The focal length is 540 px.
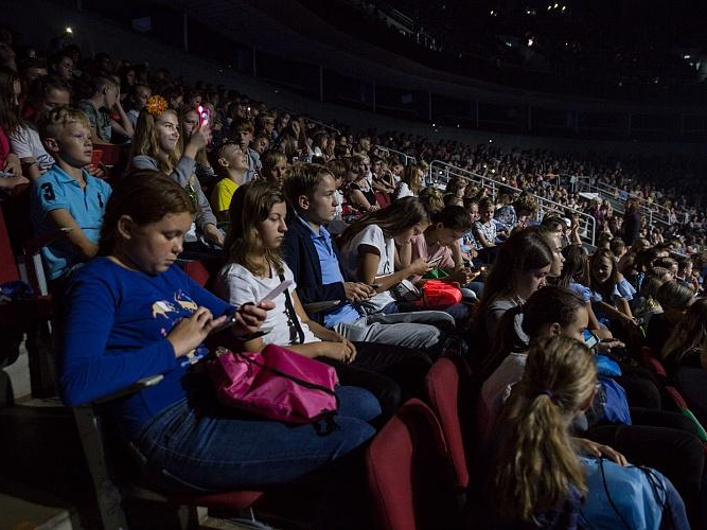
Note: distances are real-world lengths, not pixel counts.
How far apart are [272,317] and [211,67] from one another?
40.0 feet

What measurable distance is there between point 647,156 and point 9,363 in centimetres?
3005

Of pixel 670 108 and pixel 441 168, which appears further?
pixel 670 108

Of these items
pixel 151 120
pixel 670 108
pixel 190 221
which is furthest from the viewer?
pixel 670 108

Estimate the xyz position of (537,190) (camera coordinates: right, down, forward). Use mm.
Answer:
(5714, -2317, 16685)

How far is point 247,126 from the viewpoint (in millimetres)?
4983

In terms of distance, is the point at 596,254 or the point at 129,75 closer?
the point at 596,254

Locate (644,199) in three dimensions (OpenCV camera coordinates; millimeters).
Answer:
(10608, -2374, 19616)

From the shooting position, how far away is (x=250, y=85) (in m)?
14.5

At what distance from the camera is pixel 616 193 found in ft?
67.5

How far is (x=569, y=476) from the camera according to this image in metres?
1.47

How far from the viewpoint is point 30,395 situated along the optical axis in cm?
245

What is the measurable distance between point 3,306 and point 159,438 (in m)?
1.14

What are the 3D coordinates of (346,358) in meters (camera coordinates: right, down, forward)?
(-0.03, 0.41, 2.36)

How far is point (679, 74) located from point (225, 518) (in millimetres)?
32845

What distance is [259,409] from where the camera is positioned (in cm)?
153

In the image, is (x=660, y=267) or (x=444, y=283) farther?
(x=660, y=267)

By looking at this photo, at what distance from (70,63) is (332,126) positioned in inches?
395

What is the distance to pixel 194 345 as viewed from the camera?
1488 mm

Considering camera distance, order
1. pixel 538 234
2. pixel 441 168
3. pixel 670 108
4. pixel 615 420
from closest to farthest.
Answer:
pixel 615 420
pixel 538 234
pixel 441 168
pixel 670 108

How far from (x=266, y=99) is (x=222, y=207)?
40.2 feet

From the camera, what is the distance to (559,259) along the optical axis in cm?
338

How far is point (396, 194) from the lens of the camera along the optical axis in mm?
6823
